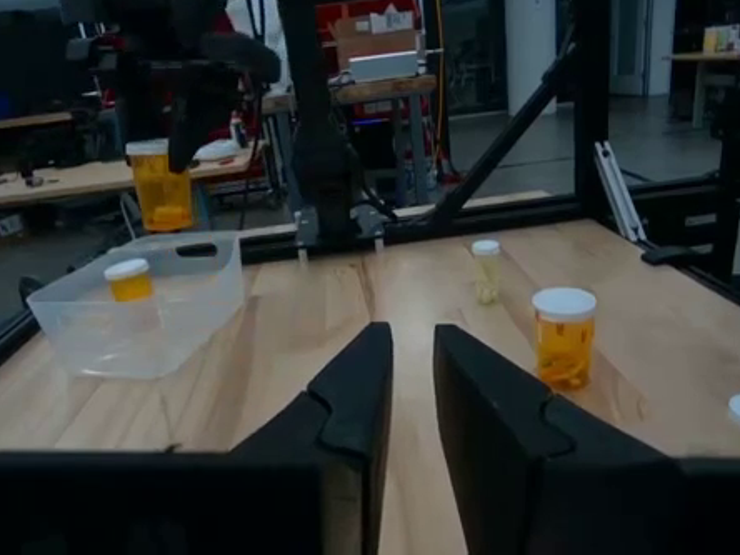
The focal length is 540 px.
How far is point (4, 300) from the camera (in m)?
3.267
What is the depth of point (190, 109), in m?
0.395
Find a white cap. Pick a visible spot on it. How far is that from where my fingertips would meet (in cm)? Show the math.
Where the fingertips would meet: pixel (422, 354), depth: about 11.0 cm
White cap: pixel (565, 305), depth: about 39.3 cm
Ahead = object depth - fingertip depth = 39.3 - 11.0 = 28.3 cm
Right of the fingertips: about 13.1 cm
Down from the fingertips: about 1.4 cm
Total distance = sqrt(ahead^2 + right^2 + down^2) = sqrt(28.3^2 + 13.1^2 + 1.4^2) = 31.2 cm
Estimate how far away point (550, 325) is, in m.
0.392
